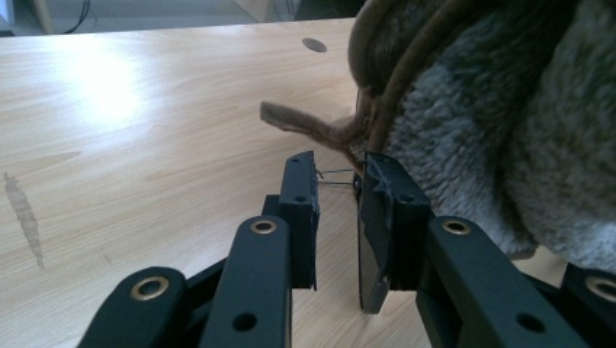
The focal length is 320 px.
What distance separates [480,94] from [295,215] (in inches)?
3.74

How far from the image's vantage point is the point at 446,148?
0.136m

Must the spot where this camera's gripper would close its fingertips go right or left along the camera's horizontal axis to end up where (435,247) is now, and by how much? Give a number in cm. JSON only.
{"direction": "right", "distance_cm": 1.8}

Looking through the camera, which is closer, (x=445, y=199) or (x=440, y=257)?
(x=440, y=257)

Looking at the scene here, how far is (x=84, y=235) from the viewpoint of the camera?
0.239 metres

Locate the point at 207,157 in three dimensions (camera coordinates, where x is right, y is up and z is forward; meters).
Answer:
(-0.105, 0.017, 0.328)

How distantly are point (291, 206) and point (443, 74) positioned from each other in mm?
88

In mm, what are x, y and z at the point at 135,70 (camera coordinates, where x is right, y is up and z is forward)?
(-208, 126, 380)

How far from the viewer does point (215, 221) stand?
284 millimetres

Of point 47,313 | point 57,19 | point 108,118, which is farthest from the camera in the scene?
point 57,19

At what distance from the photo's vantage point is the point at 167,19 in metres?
1.731

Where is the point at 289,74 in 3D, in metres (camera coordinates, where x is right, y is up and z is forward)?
(-0.028, 0.154, 0.488)

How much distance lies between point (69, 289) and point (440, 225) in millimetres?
249

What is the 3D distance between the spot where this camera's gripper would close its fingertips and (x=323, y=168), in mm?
262

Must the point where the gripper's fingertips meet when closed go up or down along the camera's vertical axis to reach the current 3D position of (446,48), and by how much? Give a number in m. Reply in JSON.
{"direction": "up", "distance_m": 0.051}

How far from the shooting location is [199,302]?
0.220 feet

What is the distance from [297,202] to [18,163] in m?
0.297

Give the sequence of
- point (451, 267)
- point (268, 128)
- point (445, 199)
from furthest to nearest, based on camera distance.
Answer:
point (268, 128) > point (445, 199) > point (451, 267)

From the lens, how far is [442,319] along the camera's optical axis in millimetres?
68

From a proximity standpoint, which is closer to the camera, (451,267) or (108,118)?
(451,267)

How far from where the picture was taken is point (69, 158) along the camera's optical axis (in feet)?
0.906

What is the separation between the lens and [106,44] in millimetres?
394

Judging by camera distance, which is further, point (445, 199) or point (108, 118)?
point (108, 118)

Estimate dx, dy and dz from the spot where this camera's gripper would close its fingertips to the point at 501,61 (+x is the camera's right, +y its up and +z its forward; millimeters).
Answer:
(64, 45, 7)

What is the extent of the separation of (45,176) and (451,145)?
1.004 ft

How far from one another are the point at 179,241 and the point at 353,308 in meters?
0.159

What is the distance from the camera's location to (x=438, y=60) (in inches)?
4.91
